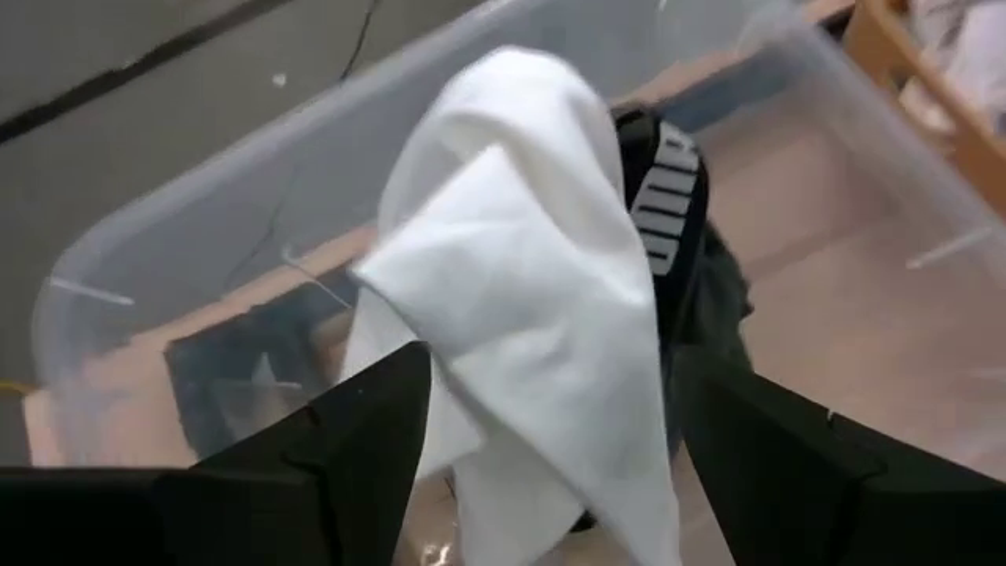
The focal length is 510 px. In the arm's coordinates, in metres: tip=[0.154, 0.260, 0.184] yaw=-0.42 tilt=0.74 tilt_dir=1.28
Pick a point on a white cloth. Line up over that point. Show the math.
White cloth: at (505, 269)
Where the gripper would land: (556, 388)
Error right in the image: about -0.011 m
Error up in the image: about 0.026 m
Image right, in the arm's axes = (cos(yaw), sin(yaw)) = (cos(-0.42), sin(-0.42)) = (0.913, -0.408)
Image up, in the arm's axes = (-sin(yaw), cos(yaw)) = (0.408, 0.913)
Move = error right * image right + error up * image up = -0.011 * (0.913, -0.408) + 0.026 * (0.408, 0.913) = (0.001, 0.028) m
Target = tip + move = (0.154, 0.260) + (0.001, 0.028) = (0.155, 0.288) m
Length of the move = sqrt(0.001^2 + 0.028^2) = 0.028 m
Already lined up (within 0.02 m)? 0.028 >= 0.02, so no
